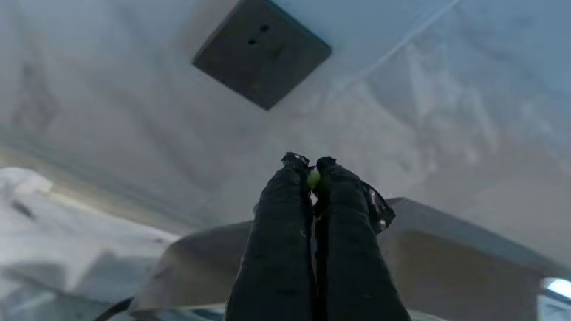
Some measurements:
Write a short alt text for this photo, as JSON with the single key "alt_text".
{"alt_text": "Two dark gripper fingers holding something small and green, with a dark square wall socket on a pale marbled surface beyond"}

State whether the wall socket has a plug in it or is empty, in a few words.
Empty, nothing plugged in

Does a 4 cm opening suffice to grasp the dark square socket at (261, 48) across its width?
Nope

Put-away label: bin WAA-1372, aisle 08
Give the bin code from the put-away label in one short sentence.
The bin code is WAA-1372.

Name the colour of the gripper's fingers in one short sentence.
The gripper's fingers are black.

